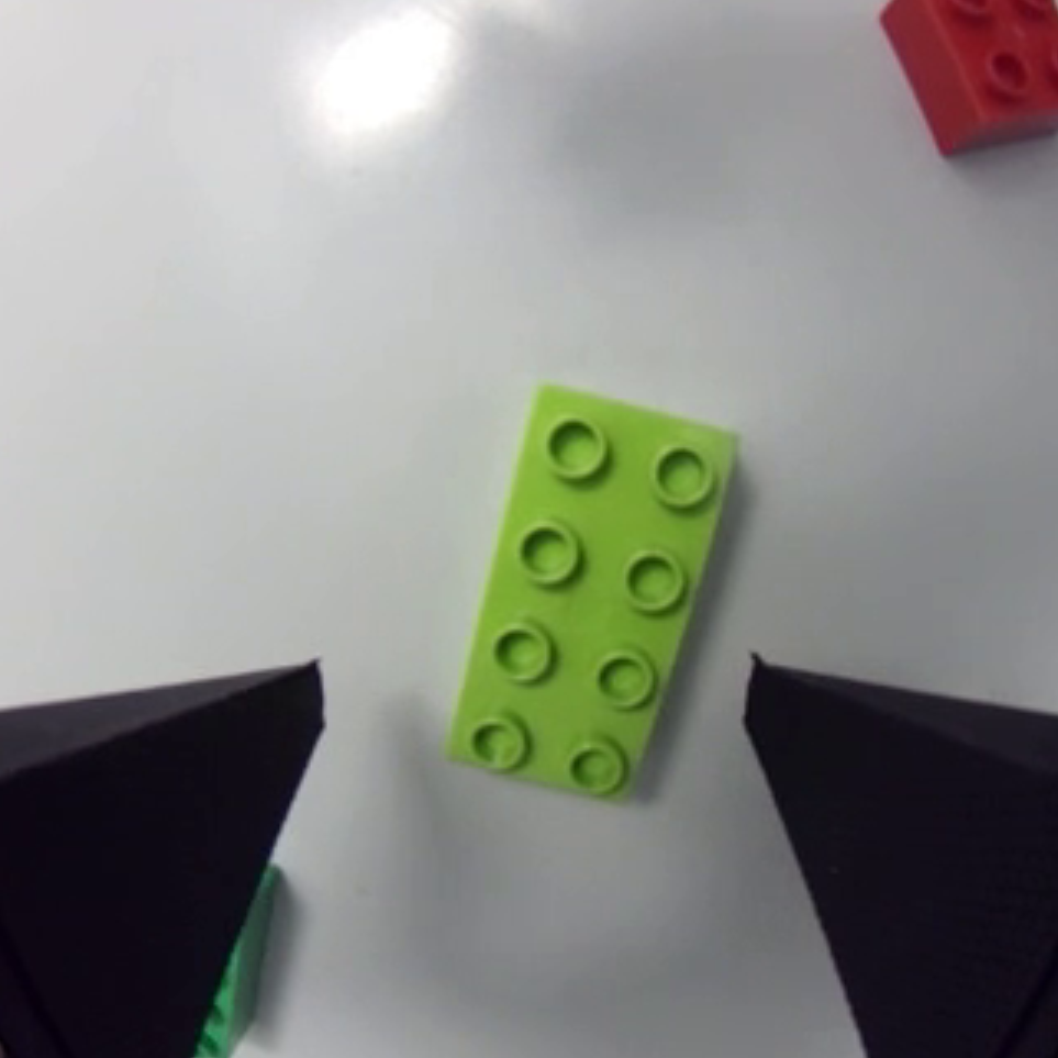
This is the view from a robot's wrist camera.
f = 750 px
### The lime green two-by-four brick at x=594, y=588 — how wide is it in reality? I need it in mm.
32mm.

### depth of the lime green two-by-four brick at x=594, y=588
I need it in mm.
118mm.

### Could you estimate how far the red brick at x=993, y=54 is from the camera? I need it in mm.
93mm.

